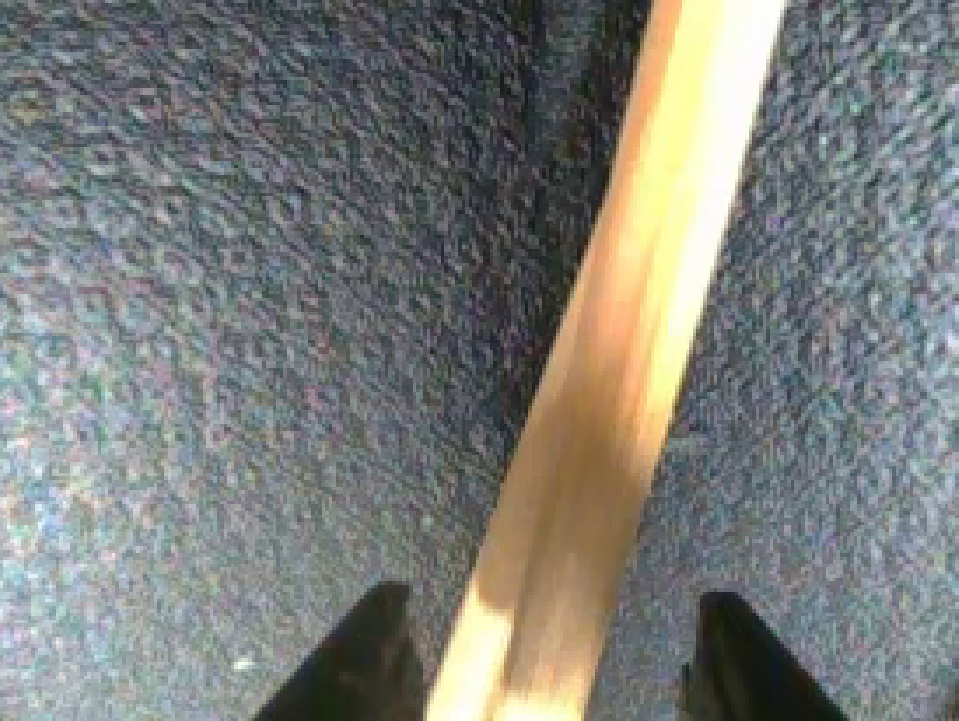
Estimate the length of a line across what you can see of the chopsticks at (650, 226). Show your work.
Actual size ≈ 1.0 cm
Opposite edges: (599, 212), (724, 248)
Size in pixels = √((724 - 599)² + (248 - 212)²) = 130 px
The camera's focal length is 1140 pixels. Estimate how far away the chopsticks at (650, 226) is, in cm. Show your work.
Depth = focal length × actual size / size in pixels = 1140 × 1.0 / 130 = 8.8 cm
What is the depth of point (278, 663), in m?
0.117
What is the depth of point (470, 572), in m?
0.109
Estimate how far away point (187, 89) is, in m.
0.089
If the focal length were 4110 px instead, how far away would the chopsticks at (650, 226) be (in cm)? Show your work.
Depth = focal length × actual size / size in pixels = 4110 × 1.0 / 130 = 31.6 cm
